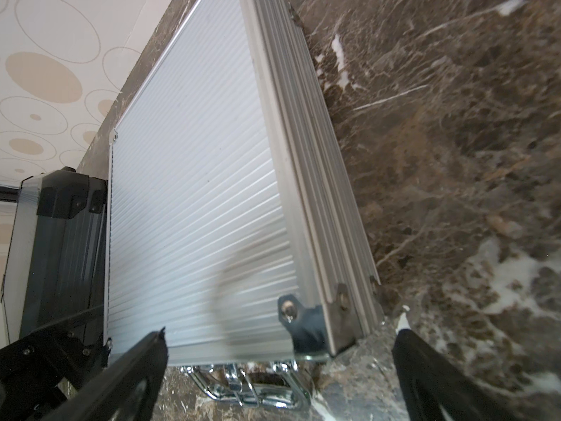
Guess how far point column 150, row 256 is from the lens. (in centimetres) 17.2 cm.
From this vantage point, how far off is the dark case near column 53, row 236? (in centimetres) 23.9 cm.
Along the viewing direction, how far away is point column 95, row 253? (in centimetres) 26.6 cm.
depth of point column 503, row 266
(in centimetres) 9.8 cm.
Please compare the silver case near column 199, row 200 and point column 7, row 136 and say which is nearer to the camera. The silver case near column 199, row 200.
